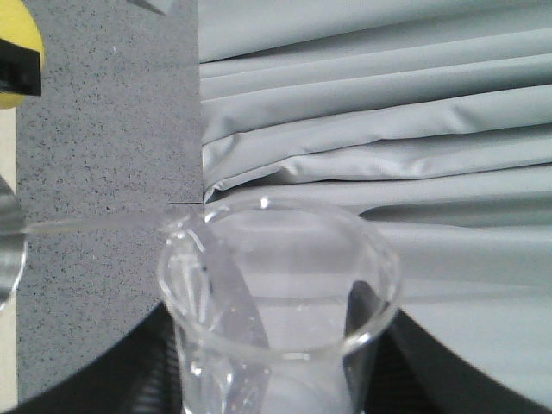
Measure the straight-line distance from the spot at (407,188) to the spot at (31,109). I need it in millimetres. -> 405 mm
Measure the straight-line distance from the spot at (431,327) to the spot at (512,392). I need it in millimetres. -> 555 mm
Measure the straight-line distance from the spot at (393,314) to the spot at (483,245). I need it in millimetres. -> 484 mm
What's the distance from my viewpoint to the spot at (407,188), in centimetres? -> 52.5 cm
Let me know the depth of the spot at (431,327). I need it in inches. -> 22.7 in
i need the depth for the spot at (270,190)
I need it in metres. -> 0.579 m
